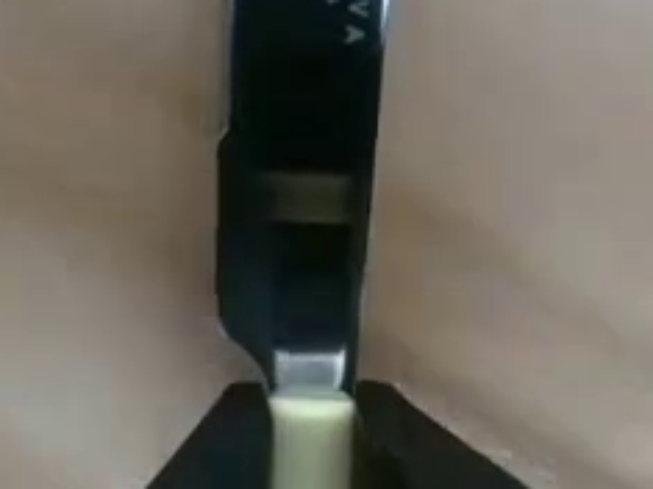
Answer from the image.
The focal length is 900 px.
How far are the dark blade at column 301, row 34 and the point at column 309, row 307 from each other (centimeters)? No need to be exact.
~3 centimeters.

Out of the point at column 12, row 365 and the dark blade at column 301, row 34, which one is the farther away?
The point at column 12, row 365.

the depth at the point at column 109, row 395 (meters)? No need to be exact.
~0.12 meters.

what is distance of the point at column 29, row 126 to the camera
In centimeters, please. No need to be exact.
~10 centimeters.

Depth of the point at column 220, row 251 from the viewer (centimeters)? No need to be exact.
~10 centimeters.

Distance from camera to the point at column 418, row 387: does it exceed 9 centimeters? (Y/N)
Y.

